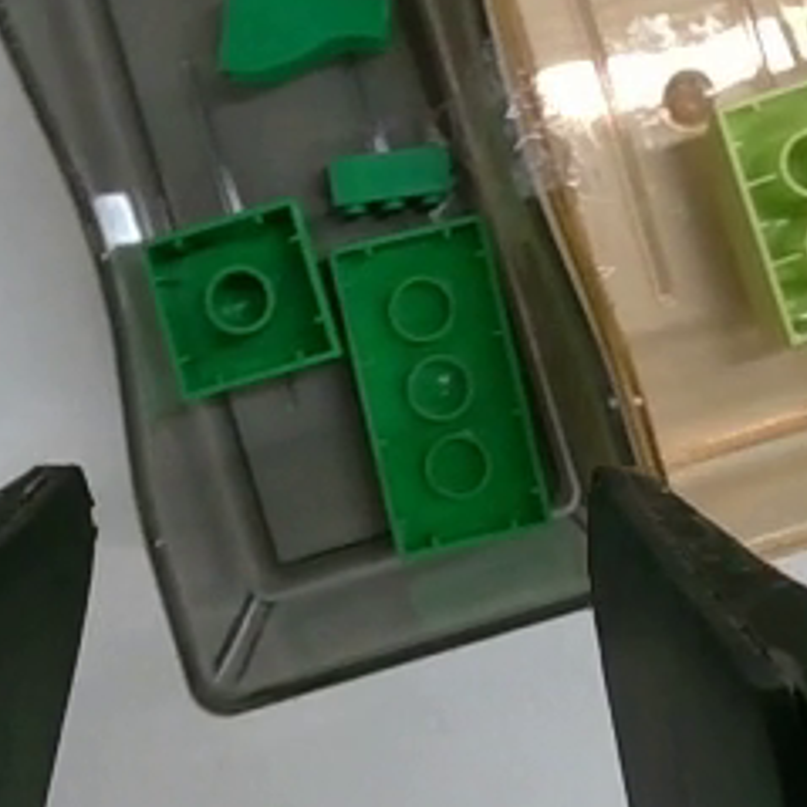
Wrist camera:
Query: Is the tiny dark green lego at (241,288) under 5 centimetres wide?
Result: yes
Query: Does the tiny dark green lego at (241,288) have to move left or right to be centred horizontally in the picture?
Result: right
